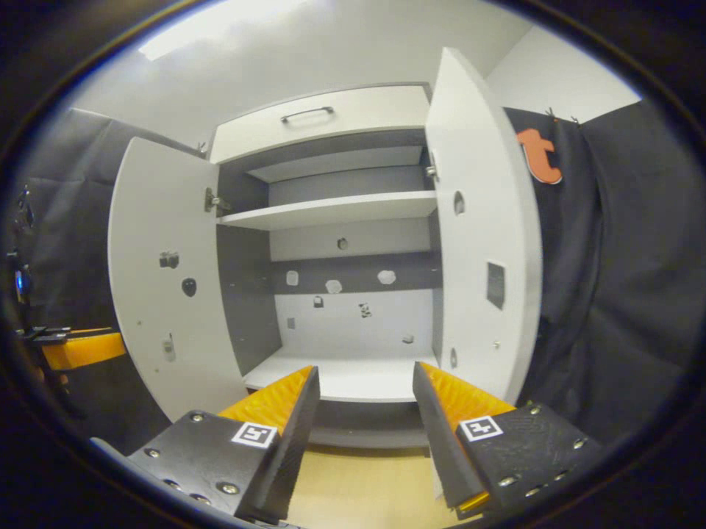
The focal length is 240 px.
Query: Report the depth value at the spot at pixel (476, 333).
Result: around 21.9 cm
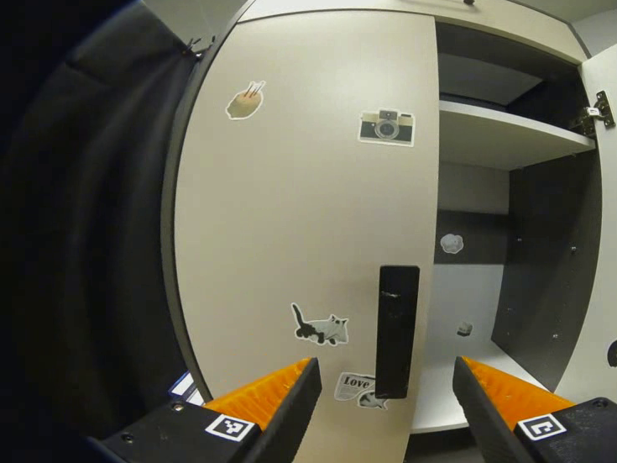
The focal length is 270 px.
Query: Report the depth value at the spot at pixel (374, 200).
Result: around 19.4 cm
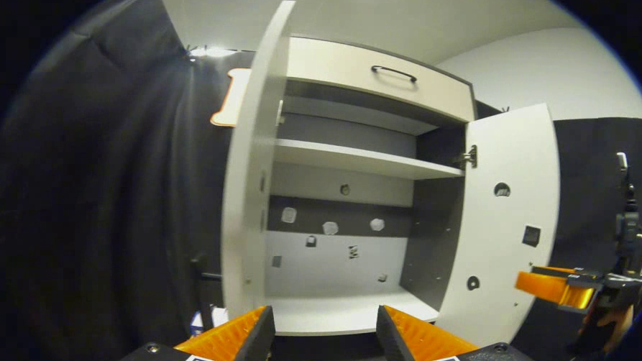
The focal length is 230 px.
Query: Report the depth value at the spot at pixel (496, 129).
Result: around 34.8 cm
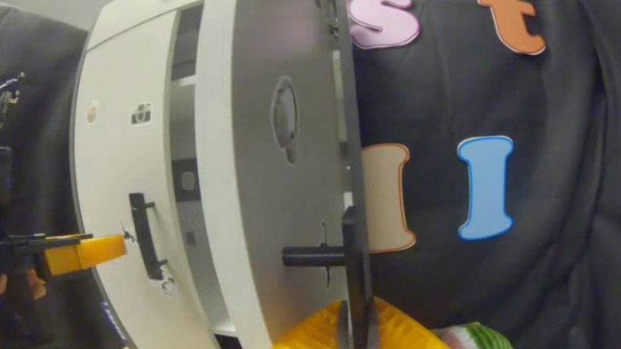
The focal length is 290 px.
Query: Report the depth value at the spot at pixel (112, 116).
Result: around 38.5 cm
